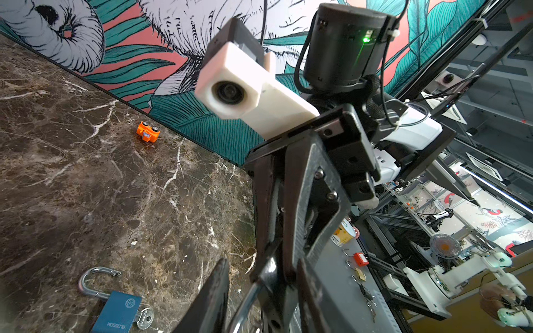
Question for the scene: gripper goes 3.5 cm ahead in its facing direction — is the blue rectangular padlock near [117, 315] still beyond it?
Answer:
Yep.
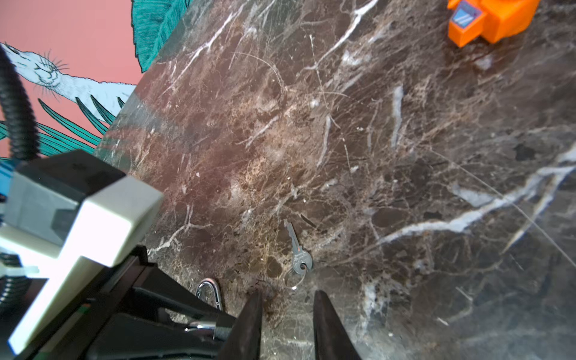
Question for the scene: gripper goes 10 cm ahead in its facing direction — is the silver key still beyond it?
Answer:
Nope.
